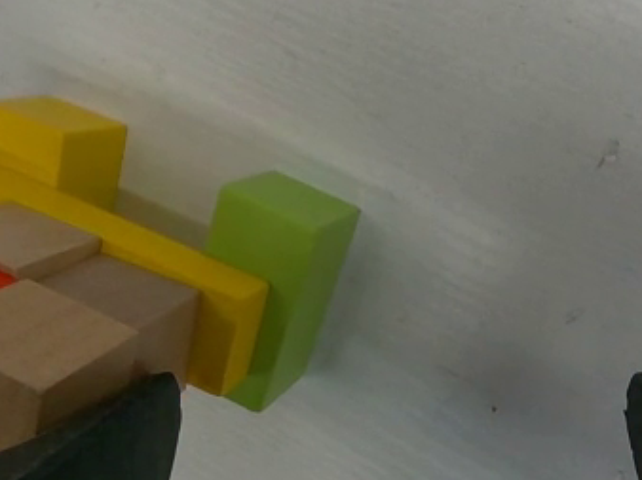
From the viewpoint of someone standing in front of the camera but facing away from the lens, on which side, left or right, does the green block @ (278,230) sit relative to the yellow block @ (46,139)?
Right.
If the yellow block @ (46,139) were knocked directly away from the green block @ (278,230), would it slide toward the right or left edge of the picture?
Left.
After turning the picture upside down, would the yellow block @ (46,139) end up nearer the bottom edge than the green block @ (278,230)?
Yes.
